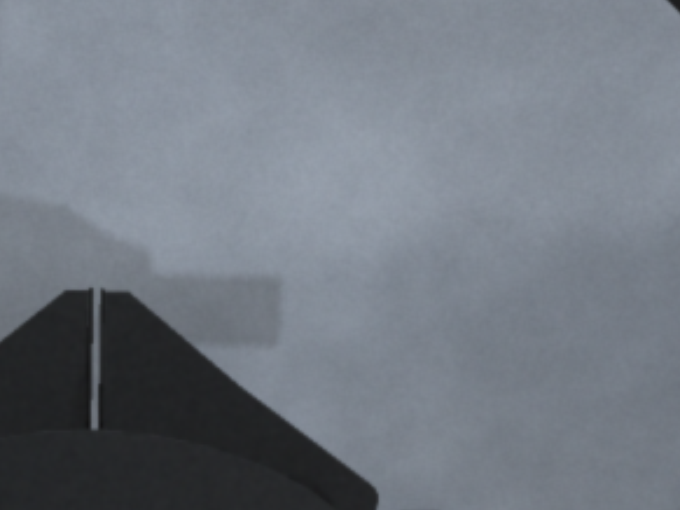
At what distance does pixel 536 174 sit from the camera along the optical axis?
0.251 meters

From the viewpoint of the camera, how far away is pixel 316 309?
257mm

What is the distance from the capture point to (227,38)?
22.6cm

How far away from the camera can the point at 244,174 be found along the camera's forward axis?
0.240 metres

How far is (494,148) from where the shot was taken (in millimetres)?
247

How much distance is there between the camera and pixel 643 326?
27.2 centimetres
